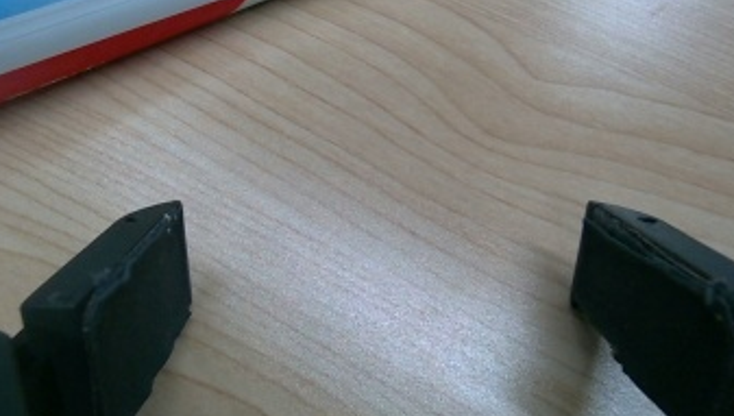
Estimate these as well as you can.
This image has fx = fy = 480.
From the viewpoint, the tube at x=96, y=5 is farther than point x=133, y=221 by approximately 1.3 in.
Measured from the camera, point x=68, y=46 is 4.4 in away.
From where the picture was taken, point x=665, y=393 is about 2.7 in away.
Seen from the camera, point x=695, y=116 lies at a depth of 5.1 in.
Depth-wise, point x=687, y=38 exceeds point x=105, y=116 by 0.9 in.
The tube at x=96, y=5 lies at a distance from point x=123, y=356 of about 3.6 in.
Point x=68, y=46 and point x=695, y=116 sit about 6.4 in from each other.
